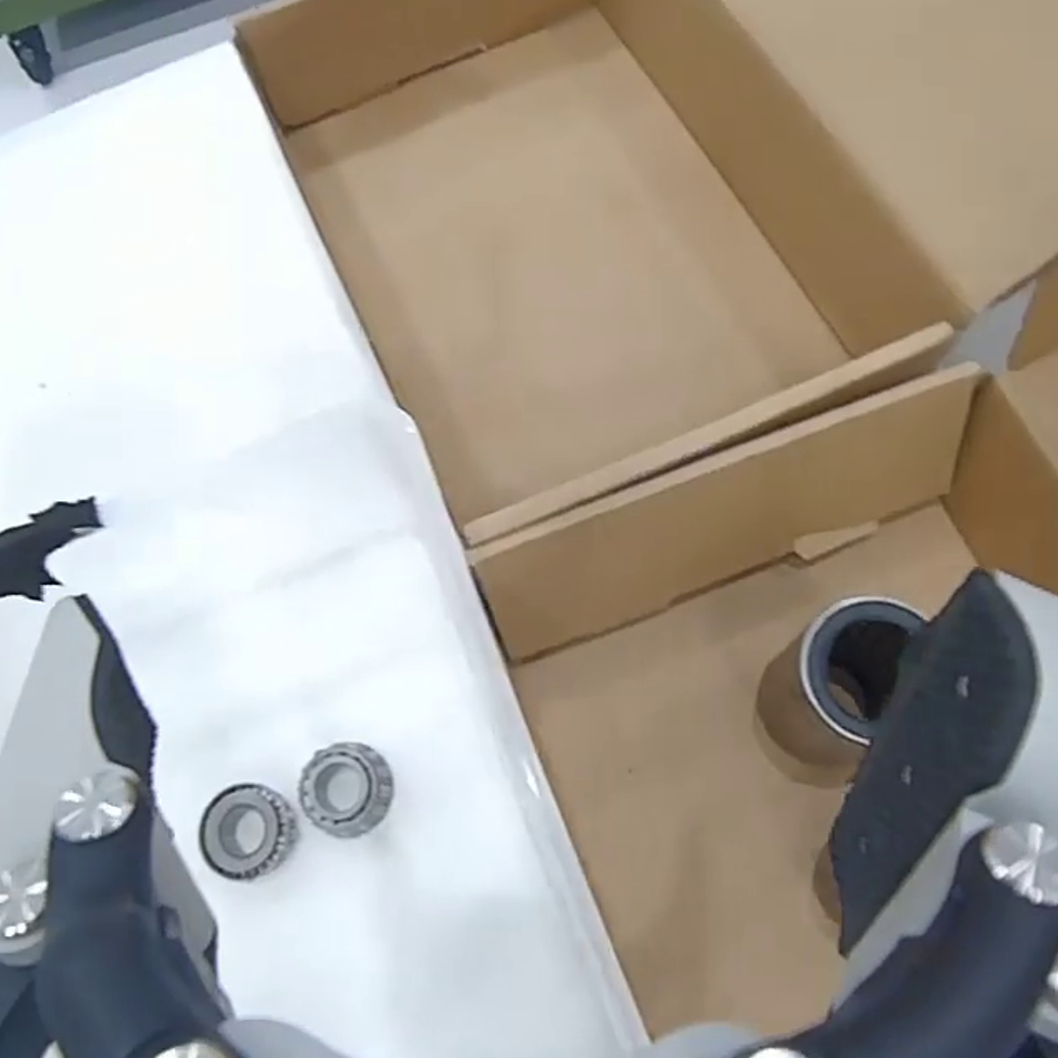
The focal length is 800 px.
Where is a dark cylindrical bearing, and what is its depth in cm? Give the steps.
Position in the image: (249, 828)
Edges: (210, 867), (281, 796)
Size in pixels = √((281 − 210)² + (867 − 796)²) = 100 px
Real size ≈ 3.9 cm
Distance from the camera = focal length × real size / size in pixels = 800 × 3.9 / 100 = 31.2 cm
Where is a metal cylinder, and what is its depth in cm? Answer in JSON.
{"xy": [825, 693], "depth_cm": 25.5}
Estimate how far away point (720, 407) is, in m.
0.369
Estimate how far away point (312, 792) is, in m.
0.322
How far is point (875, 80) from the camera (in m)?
0.329
